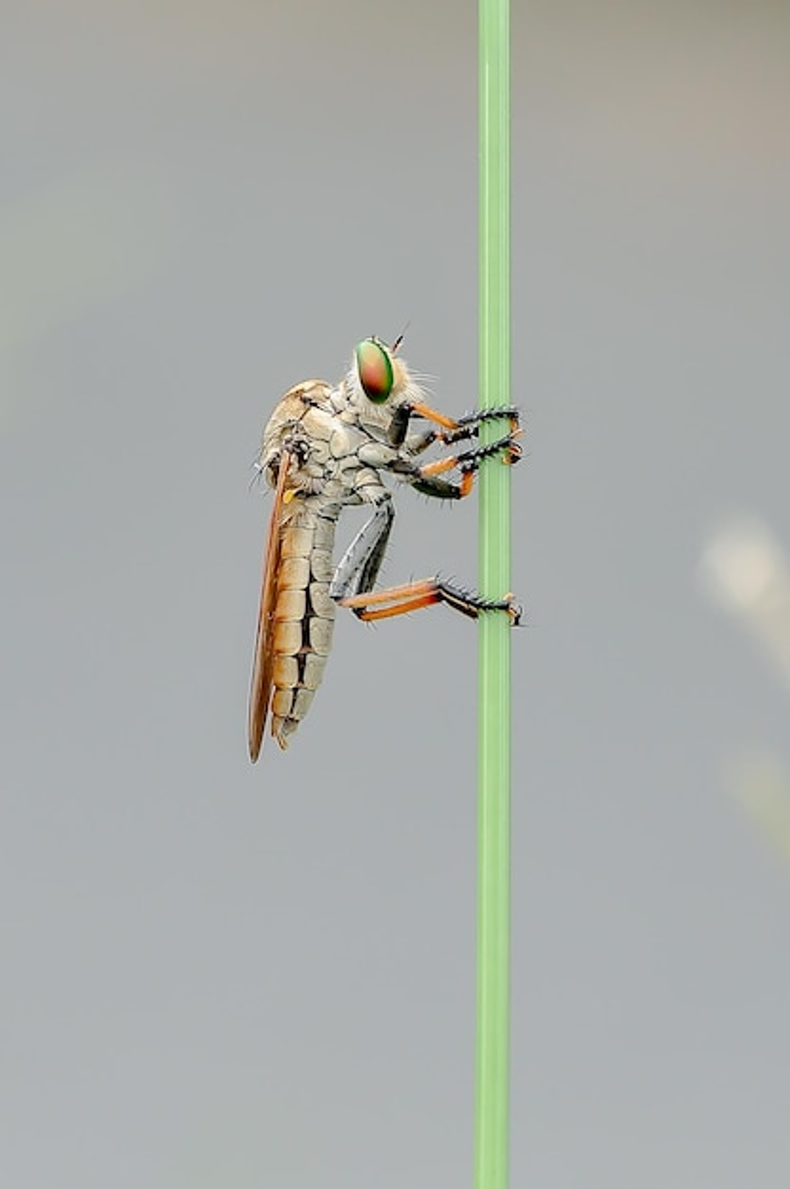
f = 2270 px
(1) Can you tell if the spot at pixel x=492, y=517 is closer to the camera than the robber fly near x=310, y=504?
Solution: Yes
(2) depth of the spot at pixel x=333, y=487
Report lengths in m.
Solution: Relative to the camera, the spot at pixel x=333, y=487 sits at a depth of 0.105 m.
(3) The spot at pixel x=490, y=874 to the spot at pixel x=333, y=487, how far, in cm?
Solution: A straight line from the spot at pixel x=490, y=874 to the spot at pixel x=333, y=487 would be 3.7 cm long.
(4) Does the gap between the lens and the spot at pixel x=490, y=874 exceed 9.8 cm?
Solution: No
